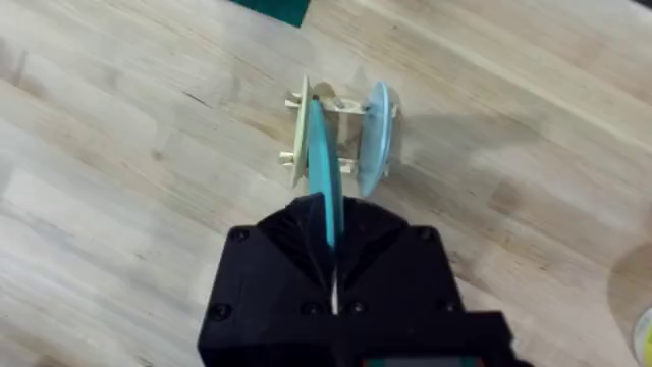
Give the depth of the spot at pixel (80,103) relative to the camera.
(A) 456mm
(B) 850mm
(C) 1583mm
A
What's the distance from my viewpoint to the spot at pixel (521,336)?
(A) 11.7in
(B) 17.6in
B
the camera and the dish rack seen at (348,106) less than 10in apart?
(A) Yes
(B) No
B
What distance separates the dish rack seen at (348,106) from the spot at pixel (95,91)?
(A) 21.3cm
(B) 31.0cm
B
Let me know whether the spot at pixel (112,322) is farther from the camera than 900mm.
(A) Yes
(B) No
B
